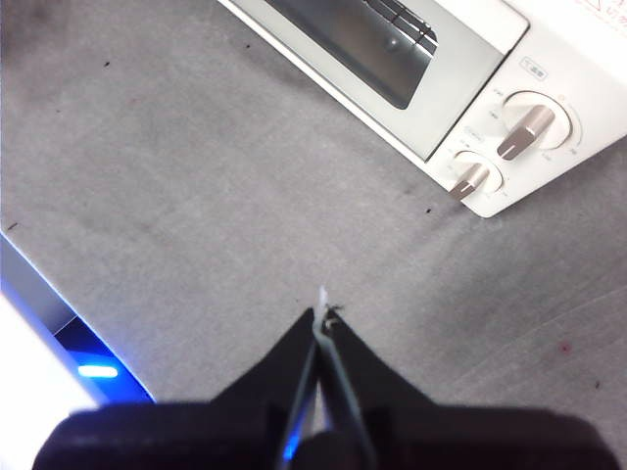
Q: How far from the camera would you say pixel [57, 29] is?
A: 38.5 cm from the camera.
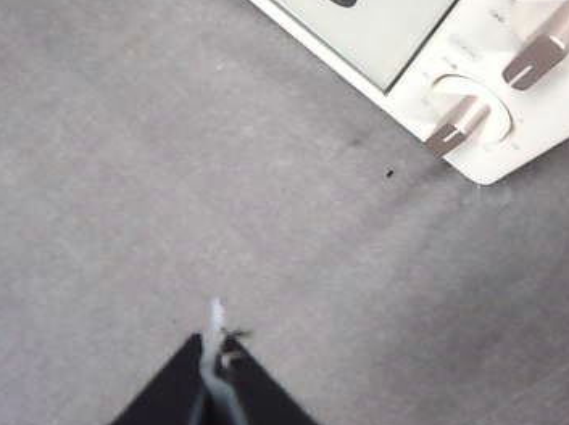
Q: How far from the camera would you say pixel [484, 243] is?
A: 38.1 cm from the camera.
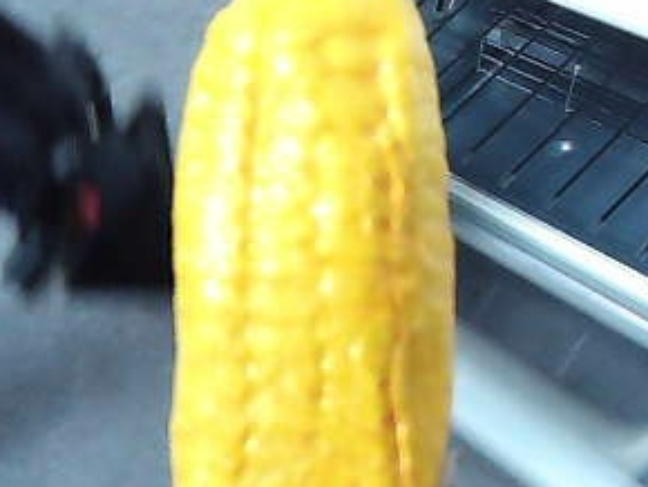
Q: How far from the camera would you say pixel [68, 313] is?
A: 57.9 cm from the camera.
